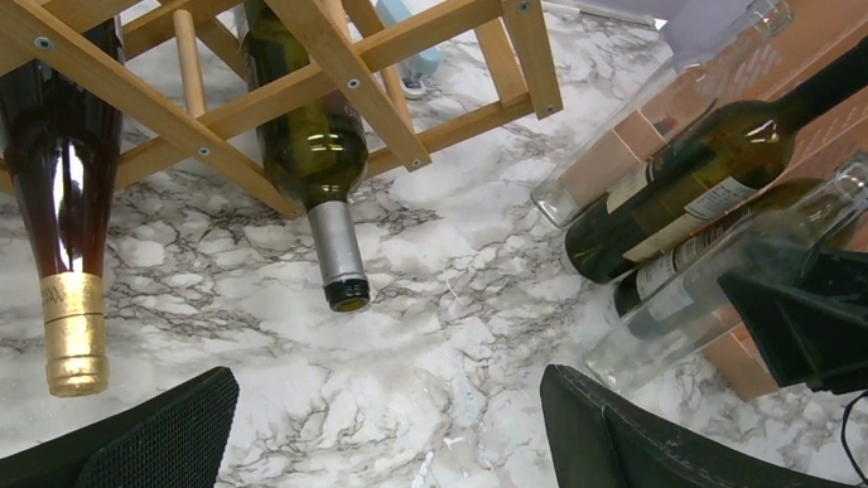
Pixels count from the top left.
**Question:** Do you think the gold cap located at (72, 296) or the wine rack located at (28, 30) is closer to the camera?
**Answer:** wine rack

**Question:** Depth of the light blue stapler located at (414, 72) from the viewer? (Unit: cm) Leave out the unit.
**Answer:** 55.2

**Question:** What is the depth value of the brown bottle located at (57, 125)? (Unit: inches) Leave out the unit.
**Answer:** 11.8

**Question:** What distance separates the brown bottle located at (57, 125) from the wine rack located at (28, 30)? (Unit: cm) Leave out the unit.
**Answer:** 7.1

